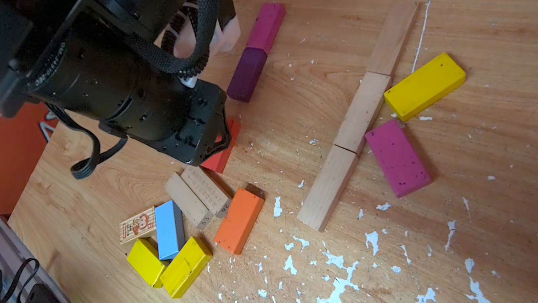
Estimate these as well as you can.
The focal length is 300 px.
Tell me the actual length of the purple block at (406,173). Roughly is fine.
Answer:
61 mm
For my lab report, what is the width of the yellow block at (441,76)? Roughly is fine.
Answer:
32 mm
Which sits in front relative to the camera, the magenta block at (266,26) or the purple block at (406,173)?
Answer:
the purple block
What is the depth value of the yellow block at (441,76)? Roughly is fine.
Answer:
264 mm
